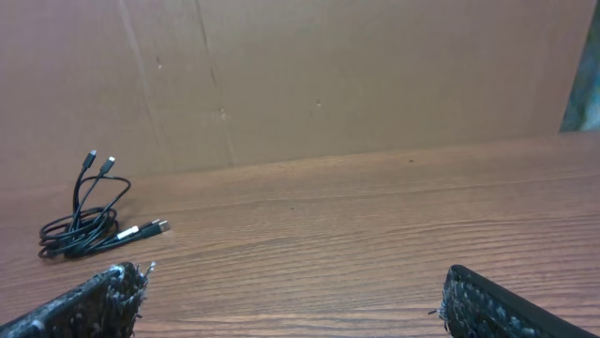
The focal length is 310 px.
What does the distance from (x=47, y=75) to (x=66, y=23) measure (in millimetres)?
114

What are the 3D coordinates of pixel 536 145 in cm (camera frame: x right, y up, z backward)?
(43.9, 3.9, -55.1)

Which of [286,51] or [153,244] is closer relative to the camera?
[153,244]

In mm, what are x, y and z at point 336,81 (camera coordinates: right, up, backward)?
(72, 160, -566)

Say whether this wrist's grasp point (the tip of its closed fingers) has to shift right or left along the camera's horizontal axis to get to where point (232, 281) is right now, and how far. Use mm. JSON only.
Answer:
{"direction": "left", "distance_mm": 74}

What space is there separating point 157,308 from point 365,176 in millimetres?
368

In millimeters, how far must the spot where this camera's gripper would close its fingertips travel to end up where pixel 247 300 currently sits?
255

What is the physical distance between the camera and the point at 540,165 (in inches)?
19.24

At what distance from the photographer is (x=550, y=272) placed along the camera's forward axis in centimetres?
30.2

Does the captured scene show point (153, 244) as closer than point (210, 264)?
No

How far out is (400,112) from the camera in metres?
0.584

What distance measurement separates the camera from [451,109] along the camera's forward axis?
57.6 centimetres

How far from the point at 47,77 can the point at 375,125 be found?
0.648 m

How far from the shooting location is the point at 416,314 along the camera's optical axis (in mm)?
280

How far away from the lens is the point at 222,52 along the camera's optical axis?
0.555m

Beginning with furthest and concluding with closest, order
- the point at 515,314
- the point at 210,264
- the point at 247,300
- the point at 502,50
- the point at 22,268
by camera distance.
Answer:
the point at 502,50 → the point at 22,268 → the point at 210,264 → the point at 247,300 → the point at 515,314

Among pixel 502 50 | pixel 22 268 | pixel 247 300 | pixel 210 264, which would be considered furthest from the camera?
pixel 502 50

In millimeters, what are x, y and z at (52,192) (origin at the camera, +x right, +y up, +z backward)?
(-526, -53, -648)

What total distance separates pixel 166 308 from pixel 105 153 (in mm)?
459

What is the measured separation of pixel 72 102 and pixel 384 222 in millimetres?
637

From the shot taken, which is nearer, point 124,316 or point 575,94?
point 124,316

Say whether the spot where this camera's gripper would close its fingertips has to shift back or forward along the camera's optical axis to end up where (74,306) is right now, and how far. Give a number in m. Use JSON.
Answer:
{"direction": "back", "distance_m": 0.030}

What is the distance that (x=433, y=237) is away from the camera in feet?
1.215

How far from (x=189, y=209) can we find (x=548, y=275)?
47.9 cm

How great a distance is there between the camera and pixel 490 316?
75 mm

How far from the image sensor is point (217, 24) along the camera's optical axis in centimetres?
53.7

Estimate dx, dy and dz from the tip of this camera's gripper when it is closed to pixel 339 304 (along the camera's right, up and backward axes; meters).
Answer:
(0.043, -0.101, -0.206)
